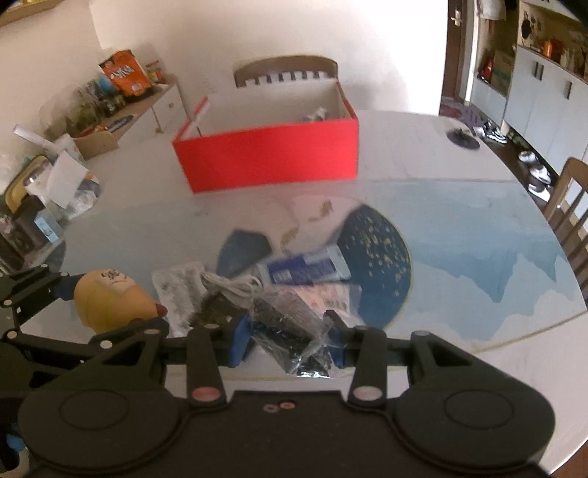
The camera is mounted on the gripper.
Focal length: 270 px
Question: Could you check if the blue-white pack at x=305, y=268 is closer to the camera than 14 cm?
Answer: No

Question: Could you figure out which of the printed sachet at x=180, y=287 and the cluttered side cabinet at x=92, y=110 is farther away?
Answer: The cluttered side cabinet

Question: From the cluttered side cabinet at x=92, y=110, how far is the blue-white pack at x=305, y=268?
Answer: 108.9 cm

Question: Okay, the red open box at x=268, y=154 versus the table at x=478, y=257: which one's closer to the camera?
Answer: The table

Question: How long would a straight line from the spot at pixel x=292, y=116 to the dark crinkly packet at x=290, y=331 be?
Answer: 53.0 cm

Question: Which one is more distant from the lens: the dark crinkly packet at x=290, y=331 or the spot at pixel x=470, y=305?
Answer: The spot at pixel x=470, y=305

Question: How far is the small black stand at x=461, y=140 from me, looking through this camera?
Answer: 48.5 cm

